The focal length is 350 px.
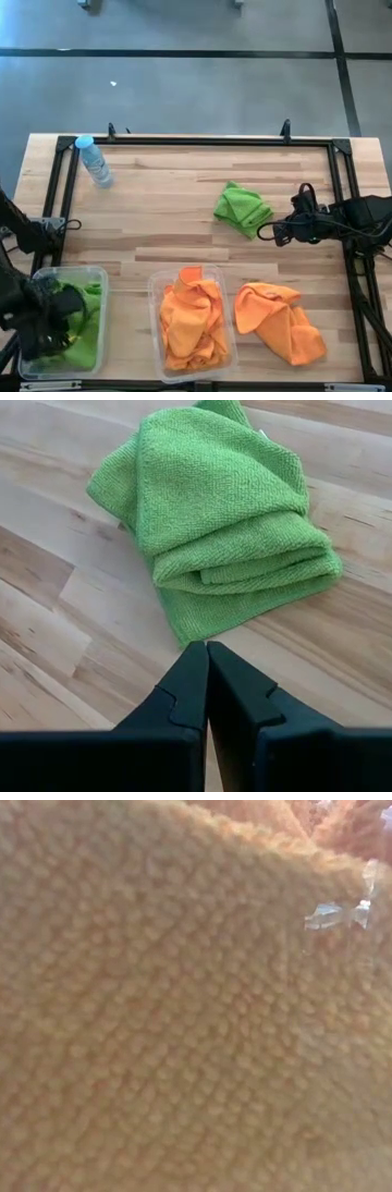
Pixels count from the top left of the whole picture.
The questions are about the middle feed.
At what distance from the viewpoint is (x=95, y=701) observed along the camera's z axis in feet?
0.86

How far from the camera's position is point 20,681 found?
28.5cm

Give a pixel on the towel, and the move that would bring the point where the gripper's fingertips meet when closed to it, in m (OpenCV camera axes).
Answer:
(224, 520), offset (0.013, -0.065, 0.108)

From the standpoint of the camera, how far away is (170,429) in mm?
239

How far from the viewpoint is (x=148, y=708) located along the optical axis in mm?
65

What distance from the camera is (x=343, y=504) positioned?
24.7cm

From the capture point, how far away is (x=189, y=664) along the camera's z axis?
87 millimetres

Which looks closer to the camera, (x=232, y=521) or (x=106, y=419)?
(x=232, y=521)

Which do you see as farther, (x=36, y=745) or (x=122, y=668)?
(x=122, y=668)

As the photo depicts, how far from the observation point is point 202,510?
222 mm

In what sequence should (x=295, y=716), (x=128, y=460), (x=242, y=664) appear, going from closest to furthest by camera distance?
(x=295, y=716)
(x=242, y=664)
(x=128, y=460)

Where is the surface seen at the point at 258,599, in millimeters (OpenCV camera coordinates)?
(42, 3, 242)

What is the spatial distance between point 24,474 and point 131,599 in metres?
0.19

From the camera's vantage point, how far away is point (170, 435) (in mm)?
237

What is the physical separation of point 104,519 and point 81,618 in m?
0.09

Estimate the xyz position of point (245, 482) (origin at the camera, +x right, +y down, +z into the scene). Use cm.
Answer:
(3.0, -7.0, 21.9)

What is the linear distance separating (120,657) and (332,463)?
20.9 centimetres

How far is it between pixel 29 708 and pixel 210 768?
152mm
